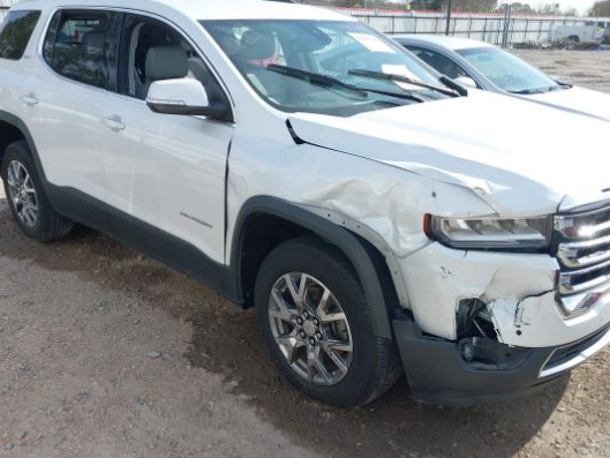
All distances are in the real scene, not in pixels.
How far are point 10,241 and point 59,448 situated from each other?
10.1 feet

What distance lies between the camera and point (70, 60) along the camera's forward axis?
4.43 metres

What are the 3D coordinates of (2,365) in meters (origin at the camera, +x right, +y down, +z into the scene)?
(-1.71, 0.77, 3.49)

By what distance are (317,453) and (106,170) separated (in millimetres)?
2343

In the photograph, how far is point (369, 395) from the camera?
9.39ft

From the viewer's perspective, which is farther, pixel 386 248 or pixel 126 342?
pixel 126 342

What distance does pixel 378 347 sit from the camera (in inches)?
107

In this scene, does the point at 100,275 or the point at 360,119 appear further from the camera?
the point at 100,275

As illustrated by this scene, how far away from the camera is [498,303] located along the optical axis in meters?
2.40

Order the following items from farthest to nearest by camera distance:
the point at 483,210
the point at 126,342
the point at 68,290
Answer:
1. the point at 68,290
2. the point at 126,342
3. the point at 483,210

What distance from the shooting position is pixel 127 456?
2.80 m

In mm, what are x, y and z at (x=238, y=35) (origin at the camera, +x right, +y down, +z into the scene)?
(-379, -1100, 3528)

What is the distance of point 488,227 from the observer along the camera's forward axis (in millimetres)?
2436

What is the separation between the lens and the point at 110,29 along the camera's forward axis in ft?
13.3

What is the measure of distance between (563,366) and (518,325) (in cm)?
40

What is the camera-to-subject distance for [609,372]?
3.48 m

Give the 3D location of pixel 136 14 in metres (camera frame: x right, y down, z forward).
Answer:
(-1.05, -1.34, 3.89)

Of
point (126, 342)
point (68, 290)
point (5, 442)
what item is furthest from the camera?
point (68, 290)

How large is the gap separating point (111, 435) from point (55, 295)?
1.75 meters

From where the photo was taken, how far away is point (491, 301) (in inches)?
95.0

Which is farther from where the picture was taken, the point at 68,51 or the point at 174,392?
the point at 68,51

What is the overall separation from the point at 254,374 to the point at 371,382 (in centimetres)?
87

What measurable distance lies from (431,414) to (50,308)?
263 cm
